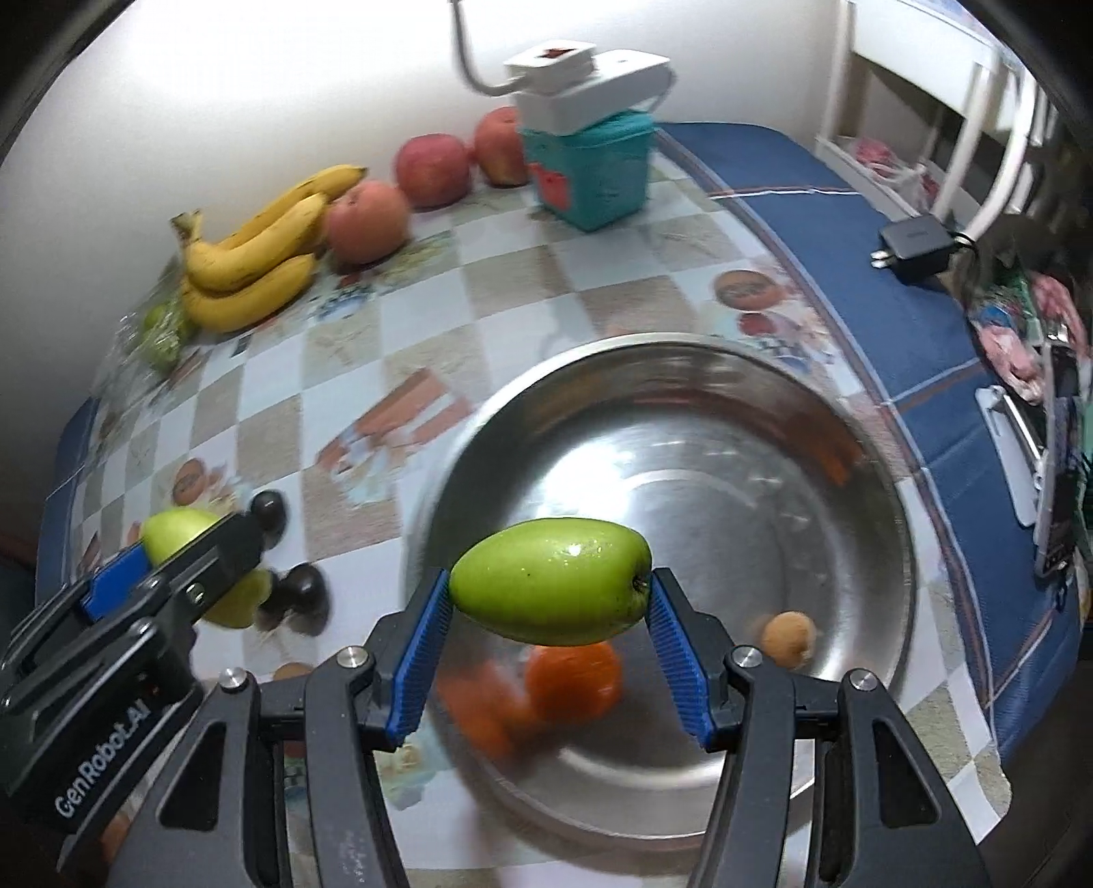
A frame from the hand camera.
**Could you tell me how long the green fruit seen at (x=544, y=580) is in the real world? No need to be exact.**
My estimate is 53 mm.

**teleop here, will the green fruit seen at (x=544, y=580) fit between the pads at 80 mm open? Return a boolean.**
true

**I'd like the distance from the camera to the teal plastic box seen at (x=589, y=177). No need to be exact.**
It's about 233 mm away.

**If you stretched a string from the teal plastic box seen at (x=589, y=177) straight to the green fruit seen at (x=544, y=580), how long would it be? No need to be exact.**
Best guess: 264 mm.

